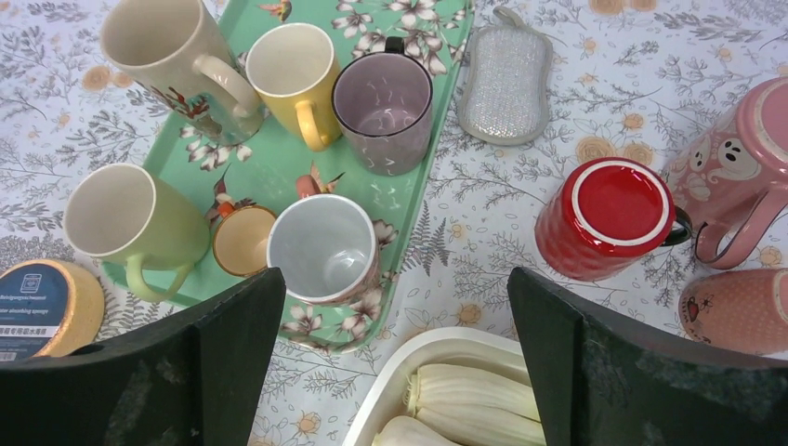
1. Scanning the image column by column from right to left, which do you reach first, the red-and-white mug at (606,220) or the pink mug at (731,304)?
The pink mug
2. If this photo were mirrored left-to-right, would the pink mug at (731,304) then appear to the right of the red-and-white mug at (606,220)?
No
